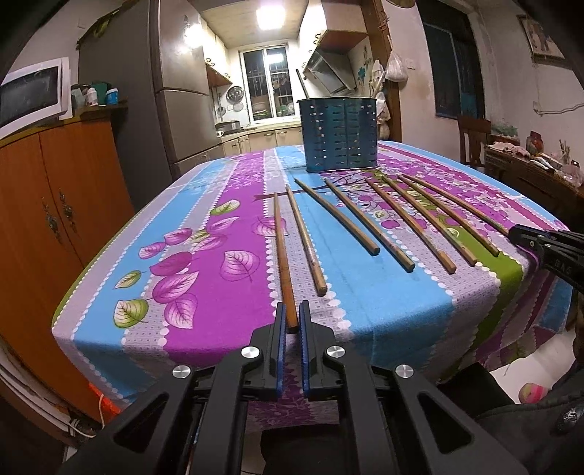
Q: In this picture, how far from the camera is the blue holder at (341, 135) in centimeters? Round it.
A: The camera sees the blue holder at (341, 135) at a depth of 36 cm.
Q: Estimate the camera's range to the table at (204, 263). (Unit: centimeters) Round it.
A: The table at (204, 263) has a depth from the camera of 20 cm.
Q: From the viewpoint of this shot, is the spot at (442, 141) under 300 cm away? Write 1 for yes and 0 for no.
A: 1
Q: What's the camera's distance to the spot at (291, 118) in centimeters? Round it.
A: The spot at (291, 118) appears at a camera distance of 327 cm.
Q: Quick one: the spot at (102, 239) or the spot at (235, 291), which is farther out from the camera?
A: Between the spot at (102, 239) and the spot at (235, 291), the one that lies farther from the camera is the spot at (102, 239).
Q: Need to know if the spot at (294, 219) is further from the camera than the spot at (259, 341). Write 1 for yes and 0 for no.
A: 1
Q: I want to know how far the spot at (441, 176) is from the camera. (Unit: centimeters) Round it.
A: The camera sees the spot at (441, 176) at a depth of 35 cm.
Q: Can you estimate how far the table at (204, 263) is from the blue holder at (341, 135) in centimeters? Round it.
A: distance from the blue holder at (341, 135) to the table at (204, 263) is roughly 32 cm
